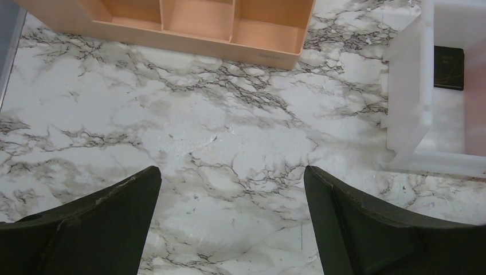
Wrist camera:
### Operator check: the white bin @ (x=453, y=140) left or right of TCP?
right

### Teleop check — nudging the hand 23 cm forward, would it still be short of the white bin?
no

